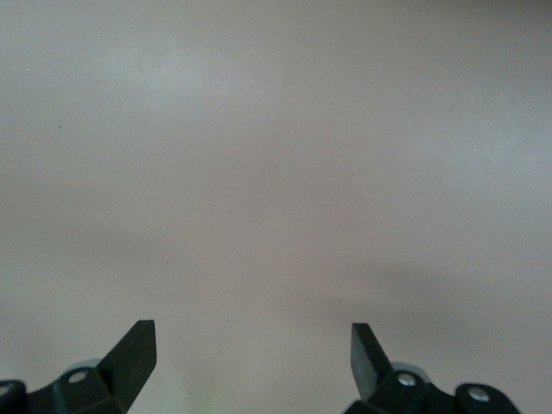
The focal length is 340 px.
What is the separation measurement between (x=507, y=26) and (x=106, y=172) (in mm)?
660

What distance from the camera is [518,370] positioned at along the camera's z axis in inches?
22.08

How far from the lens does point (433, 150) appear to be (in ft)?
1.699

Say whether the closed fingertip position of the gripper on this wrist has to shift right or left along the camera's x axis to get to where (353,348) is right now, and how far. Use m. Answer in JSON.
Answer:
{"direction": "right", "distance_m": 0.043}

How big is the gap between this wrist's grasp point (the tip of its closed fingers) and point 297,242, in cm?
39.2

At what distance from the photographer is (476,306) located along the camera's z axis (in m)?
0.551

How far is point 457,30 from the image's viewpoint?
1.607 feet

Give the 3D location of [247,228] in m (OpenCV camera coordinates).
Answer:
(-0.050, 0.033, 0.554)

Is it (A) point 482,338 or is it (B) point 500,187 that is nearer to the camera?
(B) point 500,187

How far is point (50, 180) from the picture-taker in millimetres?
562

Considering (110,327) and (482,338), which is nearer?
(482,338)

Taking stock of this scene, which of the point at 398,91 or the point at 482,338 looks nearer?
the point at 398,91

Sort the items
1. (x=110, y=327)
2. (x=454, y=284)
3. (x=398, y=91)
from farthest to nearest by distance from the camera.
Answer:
(x=110, y=327)
(x=454, y=284)
(x=398, y=91)

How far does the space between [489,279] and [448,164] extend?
0.670ft

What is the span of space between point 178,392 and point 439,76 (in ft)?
2.290

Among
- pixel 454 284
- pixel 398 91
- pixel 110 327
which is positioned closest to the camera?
pixel 398 91

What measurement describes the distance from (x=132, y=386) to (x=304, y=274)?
44.7cm

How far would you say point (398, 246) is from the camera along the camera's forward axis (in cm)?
54.4

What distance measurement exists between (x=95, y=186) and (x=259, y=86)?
0.320 m

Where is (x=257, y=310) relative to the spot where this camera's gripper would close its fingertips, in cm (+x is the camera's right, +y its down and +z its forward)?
(-2.5, 11.6, 41.2)

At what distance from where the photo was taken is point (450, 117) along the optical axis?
509 millimetres

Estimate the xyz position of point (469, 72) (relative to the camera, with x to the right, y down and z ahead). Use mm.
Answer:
(288, -204, 498)

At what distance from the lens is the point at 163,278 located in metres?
0.576

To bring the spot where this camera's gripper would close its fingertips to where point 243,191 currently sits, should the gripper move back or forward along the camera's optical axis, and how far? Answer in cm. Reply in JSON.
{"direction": "forward", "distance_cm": 38.1}

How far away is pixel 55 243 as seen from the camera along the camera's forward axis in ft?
1.899

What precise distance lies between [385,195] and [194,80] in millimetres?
352

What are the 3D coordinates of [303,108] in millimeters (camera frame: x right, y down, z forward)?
(39, -156, 520)
